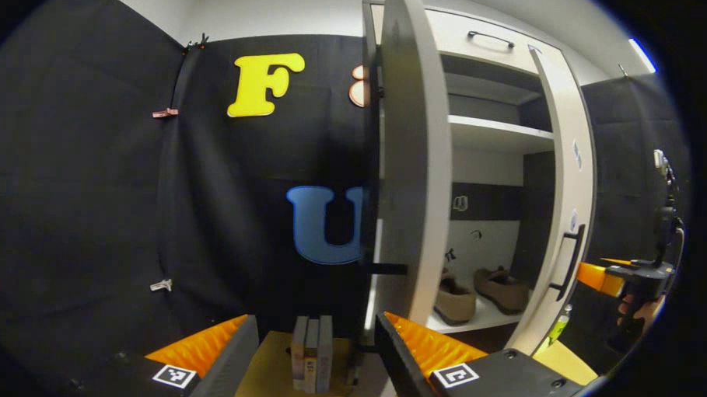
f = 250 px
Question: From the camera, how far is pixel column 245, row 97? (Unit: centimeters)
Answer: About 81.7 centimeters.

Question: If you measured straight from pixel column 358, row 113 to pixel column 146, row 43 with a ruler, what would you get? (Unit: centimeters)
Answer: About 90.0 centimeters.

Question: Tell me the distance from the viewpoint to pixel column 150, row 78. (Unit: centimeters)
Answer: About 57.4 centimeters.

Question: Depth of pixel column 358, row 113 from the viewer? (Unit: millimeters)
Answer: About 872 millimeters.

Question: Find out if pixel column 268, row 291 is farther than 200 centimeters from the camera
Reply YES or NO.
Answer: NO.

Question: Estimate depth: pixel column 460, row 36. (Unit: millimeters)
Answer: About 388 millimeters.

